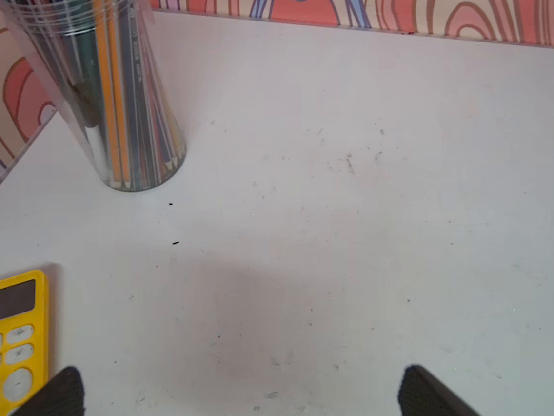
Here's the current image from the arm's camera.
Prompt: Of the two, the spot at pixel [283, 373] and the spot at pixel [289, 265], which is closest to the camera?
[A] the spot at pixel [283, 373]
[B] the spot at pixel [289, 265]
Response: [A]

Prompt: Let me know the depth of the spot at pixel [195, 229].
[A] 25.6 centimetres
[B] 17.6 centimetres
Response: [A]

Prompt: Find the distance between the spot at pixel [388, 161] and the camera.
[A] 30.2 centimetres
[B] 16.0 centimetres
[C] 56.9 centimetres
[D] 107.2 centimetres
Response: [A]

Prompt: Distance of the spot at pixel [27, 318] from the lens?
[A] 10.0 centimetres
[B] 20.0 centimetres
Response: [B]

